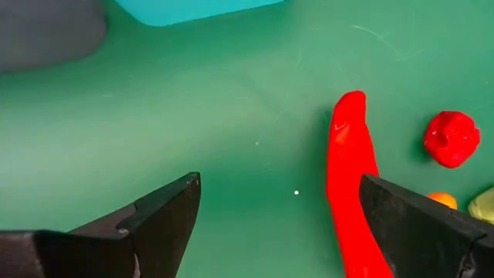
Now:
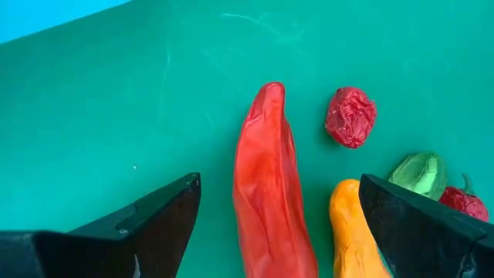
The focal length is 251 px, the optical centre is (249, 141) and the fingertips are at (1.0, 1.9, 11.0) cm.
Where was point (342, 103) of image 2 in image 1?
[445, 126]
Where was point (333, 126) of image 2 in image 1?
[431, 144]
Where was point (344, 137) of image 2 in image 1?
[442, 156]
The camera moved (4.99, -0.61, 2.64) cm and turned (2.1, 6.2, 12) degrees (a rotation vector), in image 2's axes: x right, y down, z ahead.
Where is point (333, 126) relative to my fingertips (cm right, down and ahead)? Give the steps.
Match in image 1: (431, 144)
Lens distortion: small
Corrected for the turn = (431, 144) rotated by (-2.1, -6.2, -12) degrees = (390, 120)
Disparity in x = 390 - 333 = 57 px
Pixels from centre = 390 - 249 = 141 px
Depth = (focal length · move right - pixels from centre · move ahead) / disparity = (251 · 4.99 - 141 · 2.64) / 57 = (1252.49 - 372.24) / 57 = 880.25 / 57 = 15.4 cm
Right of the camera = (x - centre x) · depth / focal length = (333 - 249) · 15.4 / 251 = 5.2 cm
Down from the camera = (y - centre y) · depth / focal length = (126 - 141) · 15.4 / 251 = -0.9 cm
Offset = (right, down, depth) - fingertips = (5.2, -0.9, 15.4) - (1.0, 1.9, 11.0) = (4.2, -2.8, 4.4) cm
Would the fingertips close on that exact spot? no
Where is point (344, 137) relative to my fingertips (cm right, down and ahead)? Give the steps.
Match in image 1: (442, 156)
Lens distortion: small
Corrected for the turn = (442, 156) rotated by (-2.1, -6.2, -12) degrees = (402, 129)
Disparity in x = 402 - 344 = 58 px
Pixels from centre = 402 - 249 = 153 px
Depth = (focal length · move right - pixels from centre · move ahead) / disparity = (251 · 4.99 - 153 · 2.64) / 58 = (1252.49 - 403.92) / 58 = 848.57 / 58 = 14.6 cm
Right of the camera = (x - centre x) · depth / focal length = (344 - 249) · 14.6 / 251 = 5.5 cm
Down from the camera = (y - centre y) · depth / focal length = (137 - 141) · 14.6 / 251 = -0.2 cm
Offset = (right, down, depth) - fingertips = (5.5, -0.2, 14.6) - (1.0, 1.9, 11.0) = (4.5, -2.1, 3.6) cm
Would the fingertips close on that exact spot? no
